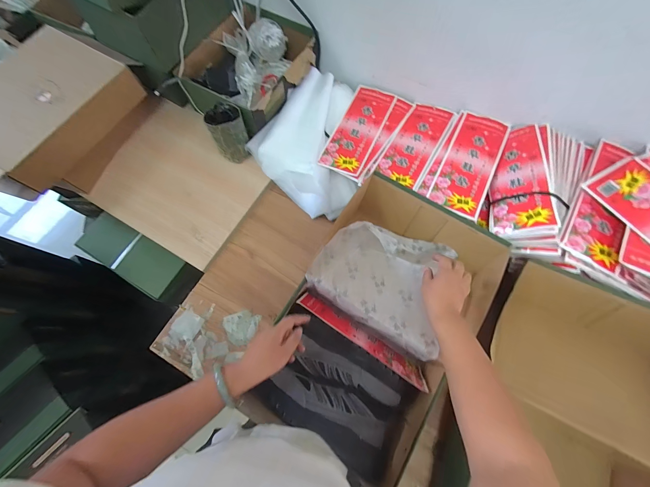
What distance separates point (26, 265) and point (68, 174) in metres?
0.247

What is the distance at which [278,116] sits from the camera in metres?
0.767

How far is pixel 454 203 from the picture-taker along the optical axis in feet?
2.116

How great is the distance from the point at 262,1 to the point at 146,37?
29.7cm

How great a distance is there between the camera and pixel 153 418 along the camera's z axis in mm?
353

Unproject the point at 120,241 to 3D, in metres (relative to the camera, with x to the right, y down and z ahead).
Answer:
(-0.592, -0.006, 0.809)

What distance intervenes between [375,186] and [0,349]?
89.7 cm

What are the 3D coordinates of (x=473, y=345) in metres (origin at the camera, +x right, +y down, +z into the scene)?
(0.208, 0.142, 0.392)

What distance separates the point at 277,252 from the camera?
2.379 feet

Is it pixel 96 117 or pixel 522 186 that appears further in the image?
pixel 96 117

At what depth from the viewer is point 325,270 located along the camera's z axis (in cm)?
57.8

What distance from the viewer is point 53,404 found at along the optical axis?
580 millimetres

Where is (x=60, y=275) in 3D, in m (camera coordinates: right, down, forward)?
(-0.712, 0.086, 0.753)

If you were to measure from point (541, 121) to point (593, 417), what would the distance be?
2.184 feet

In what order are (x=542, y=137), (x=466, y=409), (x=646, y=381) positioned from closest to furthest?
(x=466, y=409) < (x=646, y=381) < (x=542, y=137)

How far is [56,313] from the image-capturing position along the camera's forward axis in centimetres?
70.9

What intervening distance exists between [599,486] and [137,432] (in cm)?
84.2

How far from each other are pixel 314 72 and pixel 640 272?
0.866m

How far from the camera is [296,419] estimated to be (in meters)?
0.495

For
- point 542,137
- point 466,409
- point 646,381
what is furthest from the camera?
point 542,137

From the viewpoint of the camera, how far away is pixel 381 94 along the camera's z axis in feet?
2.657

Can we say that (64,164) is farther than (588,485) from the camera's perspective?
Yes
